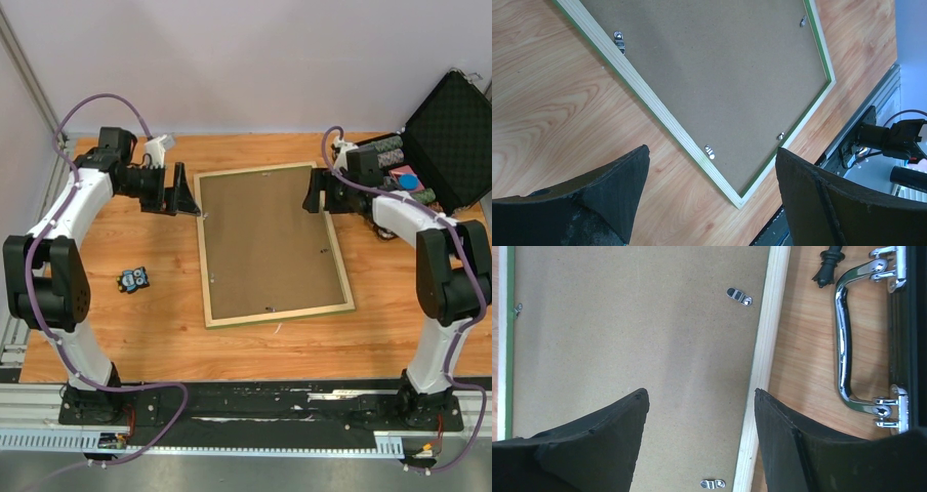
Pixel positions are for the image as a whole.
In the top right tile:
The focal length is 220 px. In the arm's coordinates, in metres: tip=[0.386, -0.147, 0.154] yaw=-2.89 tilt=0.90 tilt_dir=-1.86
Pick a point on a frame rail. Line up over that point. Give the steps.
Frame rail: pixel (666, 115)
Spot straight below the gripper: (646, 122)
Error right in the picture ~ 0.018 m
Error up in the picture ~ 0.010 m
Picture right, in the arm's axes = (cos(yaw), sin(yaw)) = (cos(-2.89), sin(-2.89)) = (-0.969, -0.249)
Picture up, in the arm's axes = (-sin(yaw), cos(yaw)) = (0.249, -0.969)
Move = error right * picture right + error up * picture up = 0.018 * (-0.969, -0.249) + 0.010 * (0.249, -0.969) = (-0.015, -0.014) m
Goal = tip + move = (0.386, -0.147) + (-0.015, -0.014) = (0.371, -0.161) m
Distance to move = sqrt((-0.015)**2 + (-0.014)**2) = 0.021 m
Lined up before the move (within 0.02 m)? 0.021 >= 0.02, so no
